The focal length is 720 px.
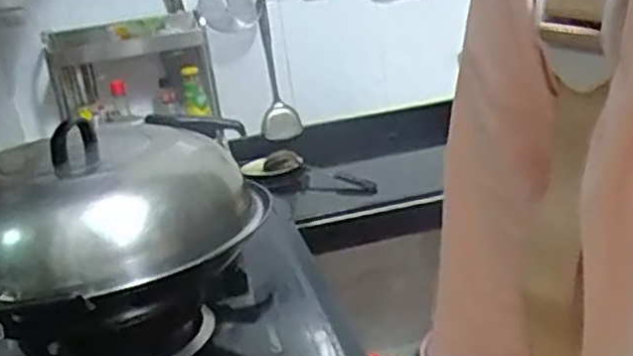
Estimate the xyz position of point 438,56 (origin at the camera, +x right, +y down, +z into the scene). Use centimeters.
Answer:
(30.7, -30.6, 180.0)

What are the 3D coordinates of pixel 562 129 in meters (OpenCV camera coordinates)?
(0.092, -0.018, 0.268)

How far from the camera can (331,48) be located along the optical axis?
170.5cm

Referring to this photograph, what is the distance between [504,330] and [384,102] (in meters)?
1.443

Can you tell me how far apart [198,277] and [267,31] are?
93.8cm

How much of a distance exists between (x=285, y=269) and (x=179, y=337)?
1.862 feet

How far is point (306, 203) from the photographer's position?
5.308 feet

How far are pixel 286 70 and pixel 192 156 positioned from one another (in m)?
0.817

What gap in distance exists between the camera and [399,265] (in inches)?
79.46

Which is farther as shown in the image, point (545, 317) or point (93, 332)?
point (93, 332)

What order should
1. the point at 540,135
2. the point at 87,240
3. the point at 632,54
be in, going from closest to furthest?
the point at 632,54 < the point at 540,135 < the point at 87,240

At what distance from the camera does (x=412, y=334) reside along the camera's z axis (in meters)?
1.975

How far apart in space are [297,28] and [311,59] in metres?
0.086

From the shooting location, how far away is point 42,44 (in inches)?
57.13

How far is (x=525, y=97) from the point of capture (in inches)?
10.84

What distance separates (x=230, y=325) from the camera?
4.536 feet

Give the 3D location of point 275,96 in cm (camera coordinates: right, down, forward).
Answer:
(-9.6, -19.0, 168.3)

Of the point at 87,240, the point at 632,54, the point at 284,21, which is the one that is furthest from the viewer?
the point at 284,21

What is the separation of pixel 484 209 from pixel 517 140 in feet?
0.187

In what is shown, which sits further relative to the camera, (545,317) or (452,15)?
(452,15)

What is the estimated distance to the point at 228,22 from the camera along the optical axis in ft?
5.102

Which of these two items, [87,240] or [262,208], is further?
[262,208]

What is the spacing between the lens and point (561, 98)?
0.264 meters
